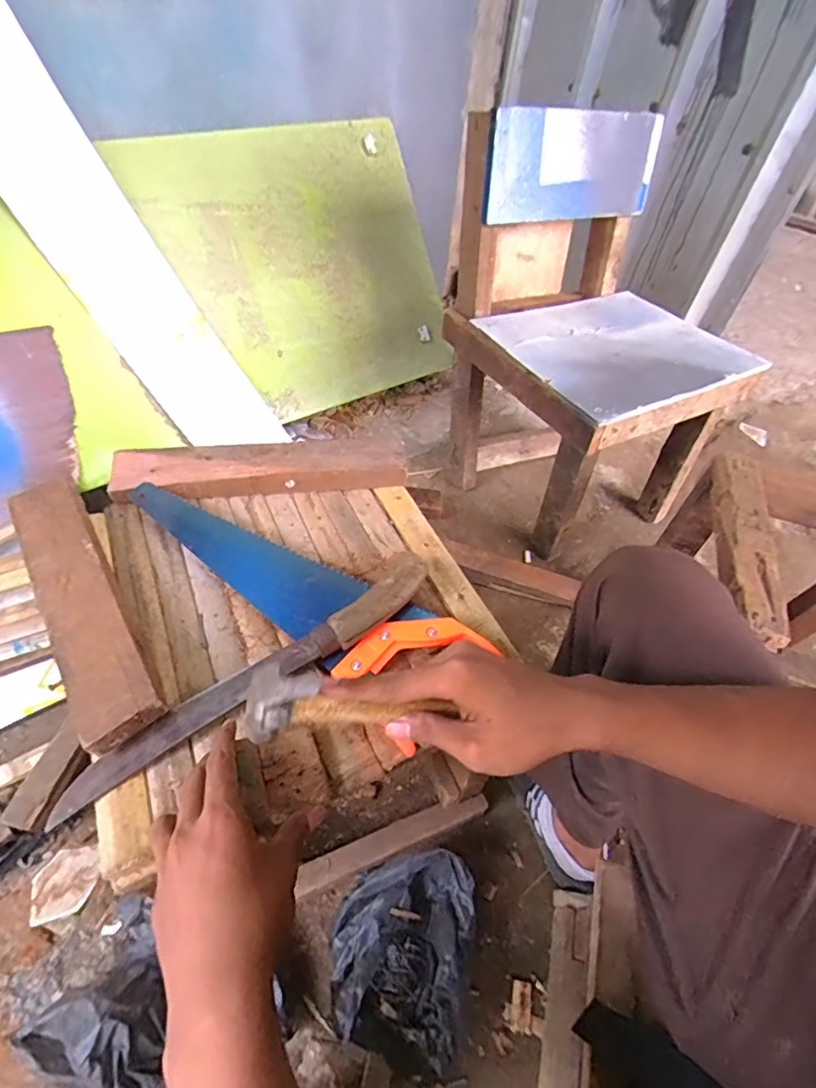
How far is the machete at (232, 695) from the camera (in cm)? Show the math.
Endpoints: (47, 823), (425, 565)
Actual span ≈ 39.3 cm
Span in pixels = √((425 − 47)² + (823 − 565)²) = 458 px
Focal length ≈ 520 px
Depth = focal length × actual span ÷ span in pixels = 520 × 39.3 ÷ 458 = 44.6 cm
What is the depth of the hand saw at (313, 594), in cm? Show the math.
Endpoints: (132, 491), (499, 654)
Actual span ≈ 40.2 cm
Span in pixels = √((499 − 132)² + (654 − 491)²) = 402 px
Depth = focal length × actual span ÷ span in pixels = 520 × 40.2 ÷ 402 = 52.0 cm
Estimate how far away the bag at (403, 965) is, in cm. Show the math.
Endpoints: (441, 847), (413, 1079)
Actual span ≈ 28.4 cm
Span in pixels = √((441 − 413)² + (1079 − 847)²) = 234 px
Depth = focal length × actual span ÷ span in pixels = 520 × 28.4 ÷ 234 = 63.1 cm
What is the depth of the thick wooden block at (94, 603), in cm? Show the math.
Endpoints: (44, 484), (128, 739)
Actual span ≈ 25.0 cm
Span in pixels = √((128 − 44)² + (739 − 484)²) = 268 px
Depth = focal length × actual span ÷ span in pixels = 520 × 25.0 ÷ 268 = 48.5 cm
